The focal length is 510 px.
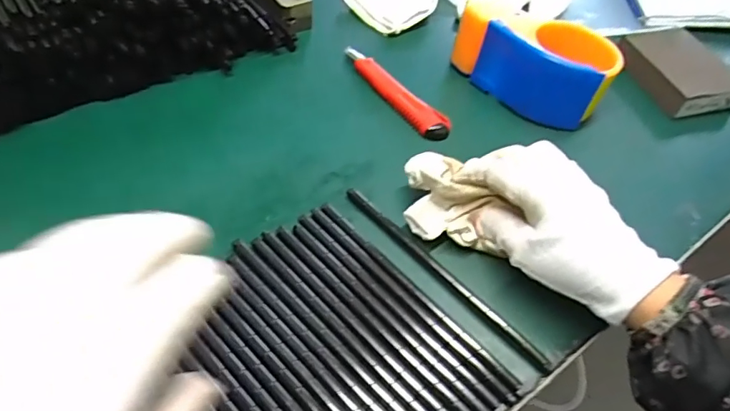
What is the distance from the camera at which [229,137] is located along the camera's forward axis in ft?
1.371

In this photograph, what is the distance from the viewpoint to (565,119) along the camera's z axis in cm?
42.9

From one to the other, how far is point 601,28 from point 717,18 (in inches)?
4.97

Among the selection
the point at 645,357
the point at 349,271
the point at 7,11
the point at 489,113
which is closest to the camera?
the point at 645,357

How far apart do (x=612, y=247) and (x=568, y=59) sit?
18.4 centimetres

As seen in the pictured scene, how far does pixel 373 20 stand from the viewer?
51.9 cm

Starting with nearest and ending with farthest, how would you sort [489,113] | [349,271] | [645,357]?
1. [645,357]
2. [349,271]
3. [489,113]

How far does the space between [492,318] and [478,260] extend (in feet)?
0.154

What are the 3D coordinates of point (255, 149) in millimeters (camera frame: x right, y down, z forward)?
(-88, -45, 407)

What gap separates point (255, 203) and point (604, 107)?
319 millimetres

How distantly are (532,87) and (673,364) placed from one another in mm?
251

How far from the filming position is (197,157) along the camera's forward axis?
402 mm

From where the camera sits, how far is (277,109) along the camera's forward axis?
0.438m

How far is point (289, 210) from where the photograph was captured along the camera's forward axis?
35.8cm

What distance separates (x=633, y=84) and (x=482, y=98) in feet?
0.484

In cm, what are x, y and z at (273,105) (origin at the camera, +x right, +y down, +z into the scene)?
(-7.9, -8.7, 44.1)

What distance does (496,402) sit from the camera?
0.911 feet

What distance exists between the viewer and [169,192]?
0.371 metres

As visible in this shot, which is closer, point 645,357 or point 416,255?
point 645,357

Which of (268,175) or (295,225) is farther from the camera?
(268,175)

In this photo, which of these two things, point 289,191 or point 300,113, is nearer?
point 289,191

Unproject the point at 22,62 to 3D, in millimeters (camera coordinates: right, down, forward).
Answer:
(-249, -104, 368)

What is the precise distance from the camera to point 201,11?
1.390 feet
